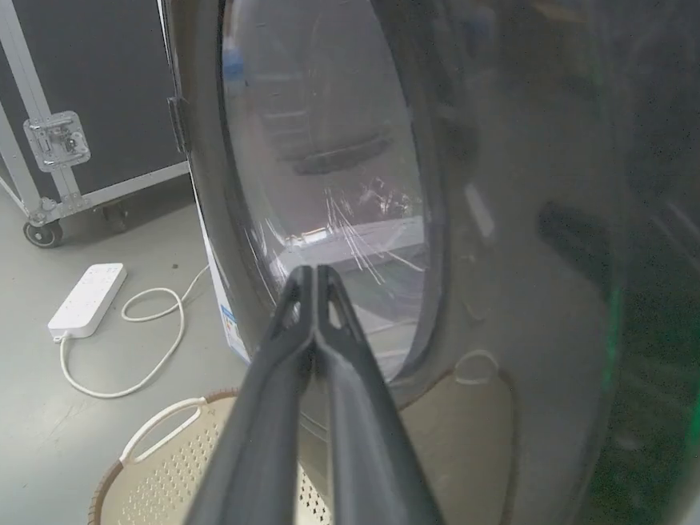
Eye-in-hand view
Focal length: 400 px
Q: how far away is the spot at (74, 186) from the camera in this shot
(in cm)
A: 92.5
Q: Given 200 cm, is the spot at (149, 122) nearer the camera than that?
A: yes
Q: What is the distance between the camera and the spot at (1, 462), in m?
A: 0.552
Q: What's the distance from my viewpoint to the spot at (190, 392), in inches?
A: 26.6
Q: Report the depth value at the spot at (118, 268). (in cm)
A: 94.4
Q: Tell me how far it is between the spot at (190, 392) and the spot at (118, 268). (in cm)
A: 46.4
